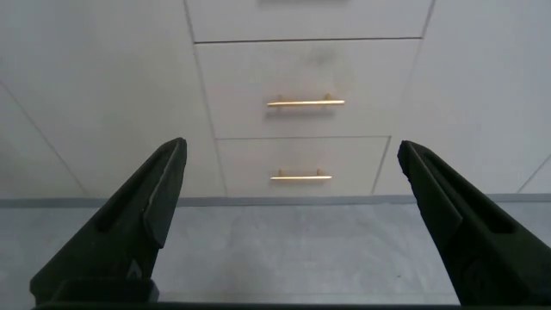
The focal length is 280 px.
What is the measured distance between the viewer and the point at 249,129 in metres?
0.645

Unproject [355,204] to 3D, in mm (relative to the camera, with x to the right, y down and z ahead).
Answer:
(245, 152, 847)

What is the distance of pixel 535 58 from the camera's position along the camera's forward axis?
52.4 centimetres

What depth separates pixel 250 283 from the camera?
700mm

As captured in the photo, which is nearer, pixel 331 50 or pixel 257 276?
pixel 331 50

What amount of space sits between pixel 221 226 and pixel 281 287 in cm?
23.6

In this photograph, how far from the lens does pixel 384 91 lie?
577 millimetres

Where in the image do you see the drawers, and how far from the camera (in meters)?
(306, 86), 0.568 meters

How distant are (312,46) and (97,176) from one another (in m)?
0.668

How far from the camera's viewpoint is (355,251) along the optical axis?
0.745 m

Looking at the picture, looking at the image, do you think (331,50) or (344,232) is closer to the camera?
(331,50)

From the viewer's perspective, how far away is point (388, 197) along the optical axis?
0.856 meters

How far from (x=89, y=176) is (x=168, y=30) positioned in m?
0.520

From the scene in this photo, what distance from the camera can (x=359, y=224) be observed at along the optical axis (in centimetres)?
79.8

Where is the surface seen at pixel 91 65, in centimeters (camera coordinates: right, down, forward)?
(-34.5, -16.7, 52.8)

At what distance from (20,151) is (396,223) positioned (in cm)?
101.0

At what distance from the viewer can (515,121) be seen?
63.3 cm
